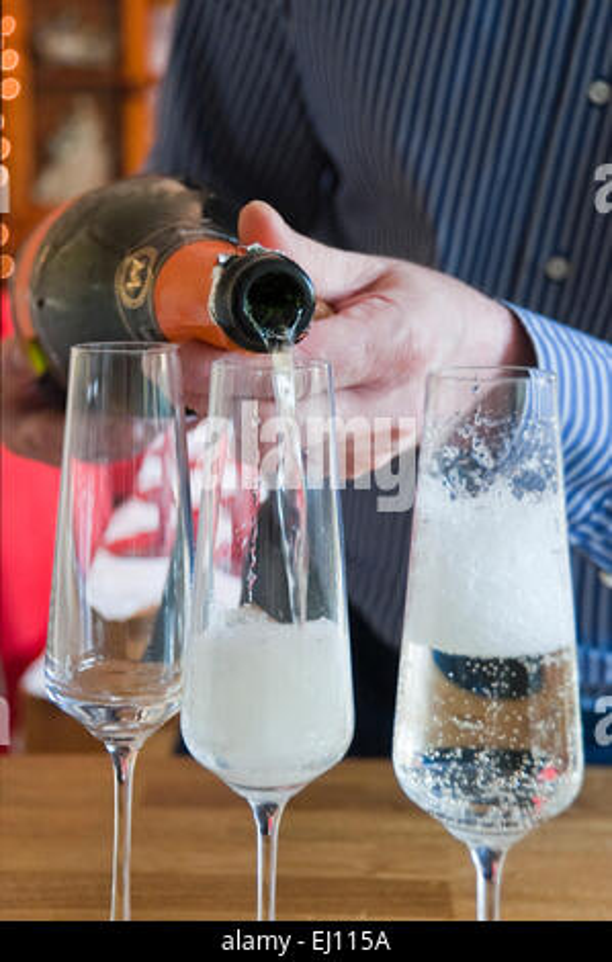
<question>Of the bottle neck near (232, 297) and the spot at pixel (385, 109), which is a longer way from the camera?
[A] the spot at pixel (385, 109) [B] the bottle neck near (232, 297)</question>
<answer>[A] the spot at pixel (385, 109)</answer>
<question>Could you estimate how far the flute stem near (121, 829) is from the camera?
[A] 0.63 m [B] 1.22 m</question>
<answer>[A] 0.63 m</answer>
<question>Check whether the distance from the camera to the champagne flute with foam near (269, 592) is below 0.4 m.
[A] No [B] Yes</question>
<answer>[A] No</answer>
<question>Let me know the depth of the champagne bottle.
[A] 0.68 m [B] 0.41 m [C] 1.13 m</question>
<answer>[A] 0.68 m</answer>
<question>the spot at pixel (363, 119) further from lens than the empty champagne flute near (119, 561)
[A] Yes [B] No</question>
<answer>[A] Yes</answer>
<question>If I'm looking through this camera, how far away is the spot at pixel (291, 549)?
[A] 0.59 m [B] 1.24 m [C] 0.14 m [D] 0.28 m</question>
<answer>[A] 0.59 m</answer>
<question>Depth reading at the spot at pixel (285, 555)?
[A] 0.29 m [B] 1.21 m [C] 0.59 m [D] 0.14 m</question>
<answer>[C] 0.59 m</answer>
